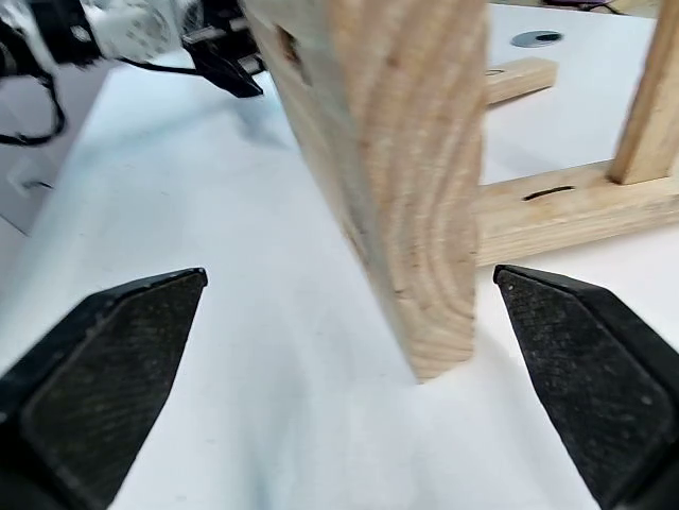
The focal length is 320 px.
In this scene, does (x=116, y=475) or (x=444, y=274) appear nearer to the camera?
(x=116, y=475)

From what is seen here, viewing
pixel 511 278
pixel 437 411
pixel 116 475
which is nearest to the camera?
pixel 116 475

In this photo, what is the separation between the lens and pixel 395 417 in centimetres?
12.5

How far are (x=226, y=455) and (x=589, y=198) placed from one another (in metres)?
0.198

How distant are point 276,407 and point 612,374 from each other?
116 mm

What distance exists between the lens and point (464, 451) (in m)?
0.113

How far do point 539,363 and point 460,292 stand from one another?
0.095 ft

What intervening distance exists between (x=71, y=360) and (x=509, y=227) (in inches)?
5.95

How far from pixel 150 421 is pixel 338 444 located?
72 mm

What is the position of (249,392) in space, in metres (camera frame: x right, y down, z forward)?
(-0.042, 0.056, 0.142)

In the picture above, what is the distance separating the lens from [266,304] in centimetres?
17.6

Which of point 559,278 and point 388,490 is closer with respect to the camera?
point 559,278

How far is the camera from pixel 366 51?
2.40 inches

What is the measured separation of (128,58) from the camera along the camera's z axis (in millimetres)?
316

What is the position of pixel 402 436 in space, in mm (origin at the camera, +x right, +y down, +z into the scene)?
(21, 63, 120)

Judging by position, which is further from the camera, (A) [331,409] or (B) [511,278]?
(A) [331,409]

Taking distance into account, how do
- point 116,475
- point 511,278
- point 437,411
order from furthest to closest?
point 437,411 → point 511,278 → point 116,475

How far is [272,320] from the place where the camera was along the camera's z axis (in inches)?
6.60

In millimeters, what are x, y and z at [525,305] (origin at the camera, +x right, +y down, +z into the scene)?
(46, 10, 84)

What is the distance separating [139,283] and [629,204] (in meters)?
0.200

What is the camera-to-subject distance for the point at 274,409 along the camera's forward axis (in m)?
0.135

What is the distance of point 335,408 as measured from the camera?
0.131m

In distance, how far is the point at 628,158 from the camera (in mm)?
153
